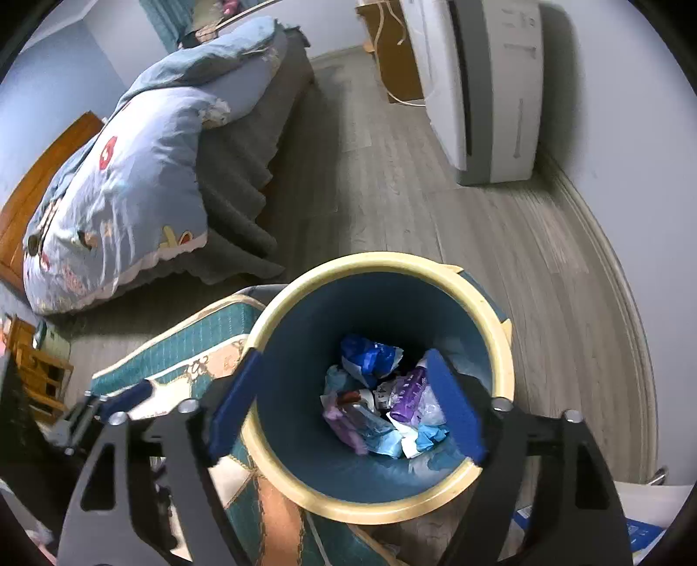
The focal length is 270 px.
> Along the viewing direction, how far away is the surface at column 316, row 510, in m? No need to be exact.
0.17 m
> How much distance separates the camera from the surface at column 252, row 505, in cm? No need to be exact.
20 cm
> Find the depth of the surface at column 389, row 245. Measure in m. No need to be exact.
0.61 m
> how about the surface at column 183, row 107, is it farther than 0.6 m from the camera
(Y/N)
N
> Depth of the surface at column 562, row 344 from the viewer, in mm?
382 mm
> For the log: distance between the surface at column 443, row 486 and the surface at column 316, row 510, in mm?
108 mm
